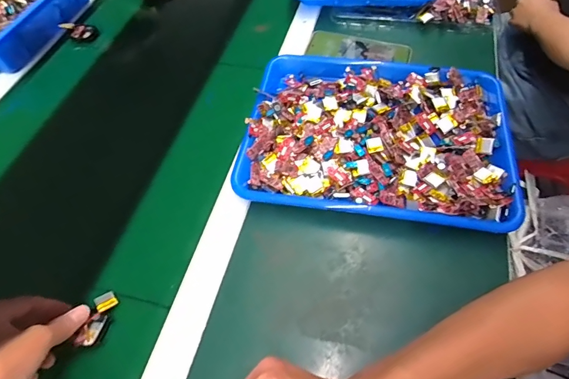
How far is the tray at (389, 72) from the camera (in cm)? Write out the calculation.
Edge pixels: (233, 162), (523, 200)
True span ≈ 37.9 cm
Span in the image = √((523 - 233)² + (200 - 162)²) = 292 px
Focal length ≈ 380 px
Depth = focal length × true span / span in the image = 380 × 37.9 / 292 = 49.3 cm
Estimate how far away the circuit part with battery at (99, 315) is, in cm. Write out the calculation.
Edge pixels: (111, 291), (81, 346)
True span ≈ 6.4 cm
Span in the image = √((111 - 81)² + (346 - 291)²) = 63 px
Depth = focal length × true span / span in the image = 380 × 6.4 / 63 = 38.6 cm
